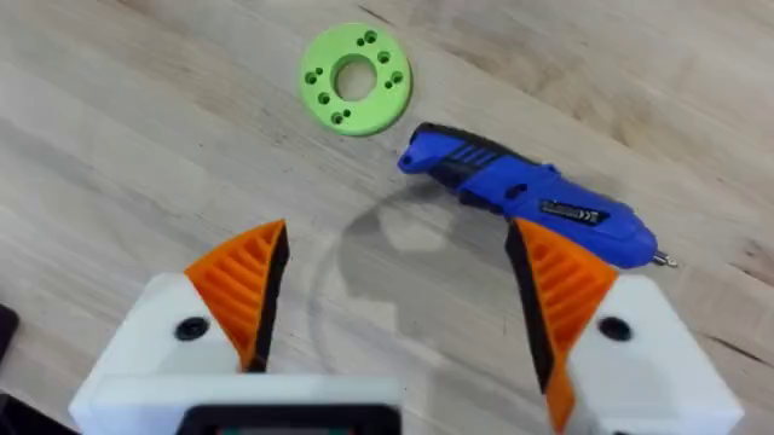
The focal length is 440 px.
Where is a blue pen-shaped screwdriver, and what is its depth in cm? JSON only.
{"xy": [526, 209], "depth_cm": 32.5}
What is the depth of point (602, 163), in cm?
36.2
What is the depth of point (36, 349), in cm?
39.9
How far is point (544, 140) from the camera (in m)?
0.36
